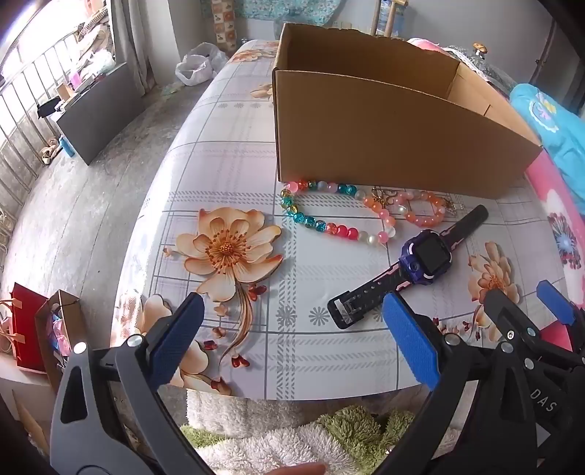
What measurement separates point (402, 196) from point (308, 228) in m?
0.101

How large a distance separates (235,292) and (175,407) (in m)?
0.596

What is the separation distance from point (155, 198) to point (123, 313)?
12.0 centimetres

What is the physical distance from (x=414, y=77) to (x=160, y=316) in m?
0.472

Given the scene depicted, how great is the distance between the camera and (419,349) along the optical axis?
0.213ft

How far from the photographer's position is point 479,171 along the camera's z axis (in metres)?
0.170

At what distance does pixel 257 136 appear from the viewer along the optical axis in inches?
9.47

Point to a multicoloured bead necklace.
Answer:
(321, 222)

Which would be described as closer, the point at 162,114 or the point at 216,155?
the point at 216,155

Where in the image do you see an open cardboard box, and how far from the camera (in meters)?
(384, 143), 0.158 meters

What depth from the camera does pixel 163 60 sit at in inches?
41.75

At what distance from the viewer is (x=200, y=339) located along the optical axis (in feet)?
0.462

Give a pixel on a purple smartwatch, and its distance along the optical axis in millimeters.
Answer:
[426, 255], 163 millimeters

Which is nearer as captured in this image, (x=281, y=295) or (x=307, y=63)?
(x=281, y=295)

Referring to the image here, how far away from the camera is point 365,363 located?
0.139 metres

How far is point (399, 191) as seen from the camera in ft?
0.687

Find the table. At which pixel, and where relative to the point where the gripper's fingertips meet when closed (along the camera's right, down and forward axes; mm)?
(227, 153), offset (-72, -121, 95)

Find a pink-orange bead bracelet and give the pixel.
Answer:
[423, 212]

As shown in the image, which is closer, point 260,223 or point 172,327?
point 172,327

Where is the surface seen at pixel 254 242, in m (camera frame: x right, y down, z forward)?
(-0.032, 0.008, 0.180)

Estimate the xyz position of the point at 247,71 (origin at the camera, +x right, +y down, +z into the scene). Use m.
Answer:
(-0.089, -0.307, 0.339)

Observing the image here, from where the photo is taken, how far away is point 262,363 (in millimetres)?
138
